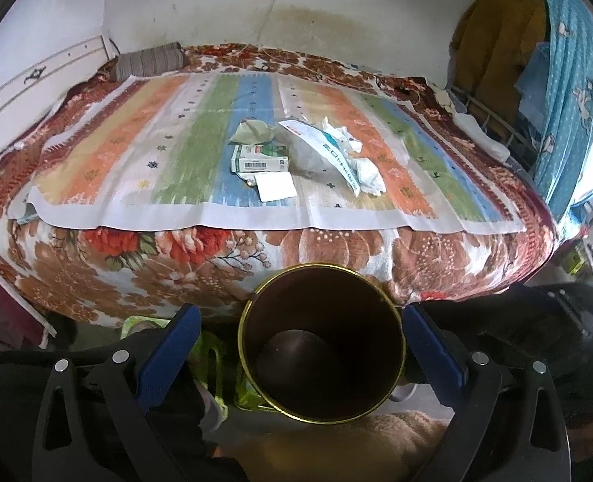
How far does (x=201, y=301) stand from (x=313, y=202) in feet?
0.89

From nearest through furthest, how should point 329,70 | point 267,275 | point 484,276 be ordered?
point 267,275 → point 484,276 → point 329,70

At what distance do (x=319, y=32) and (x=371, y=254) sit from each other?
4.163 ft

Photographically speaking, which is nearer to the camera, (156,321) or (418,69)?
(156,321)

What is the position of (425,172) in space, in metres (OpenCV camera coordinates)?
(0.340, -0.179, 0.574)

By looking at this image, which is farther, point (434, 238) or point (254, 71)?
point (254, 71)

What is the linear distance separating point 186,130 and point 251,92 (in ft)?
1.13

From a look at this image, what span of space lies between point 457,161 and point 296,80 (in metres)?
0.72

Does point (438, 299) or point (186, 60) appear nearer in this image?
point (438, 299)

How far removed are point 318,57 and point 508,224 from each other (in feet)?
3.92

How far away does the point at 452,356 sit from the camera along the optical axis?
6.7 cm

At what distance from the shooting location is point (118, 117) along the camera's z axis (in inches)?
20.45

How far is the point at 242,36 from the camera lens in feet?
3.15

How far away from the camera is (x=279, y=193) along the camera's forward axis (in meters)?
0.39

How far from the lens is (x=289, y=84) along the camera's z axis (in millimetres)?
825

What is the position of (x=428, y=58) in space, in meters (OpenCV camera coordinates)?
(0.796, -1.109, 1.038)

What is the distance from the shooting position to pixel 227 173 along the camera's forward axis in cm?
41.7

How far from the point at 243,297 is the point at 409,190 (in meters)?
0.41

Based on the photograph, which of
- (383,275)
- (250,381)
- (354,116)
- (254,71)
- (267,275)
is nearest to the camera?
(250,381)

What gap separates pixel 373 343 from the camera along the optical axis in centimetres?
39.8

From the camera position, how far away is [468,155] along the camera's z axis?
776 mm

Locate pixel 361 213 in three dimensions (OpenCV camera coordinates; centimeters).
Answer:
(10.8, -4.5, 40.3)

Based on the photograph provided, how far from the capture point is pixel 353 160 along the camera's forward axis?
0.50m
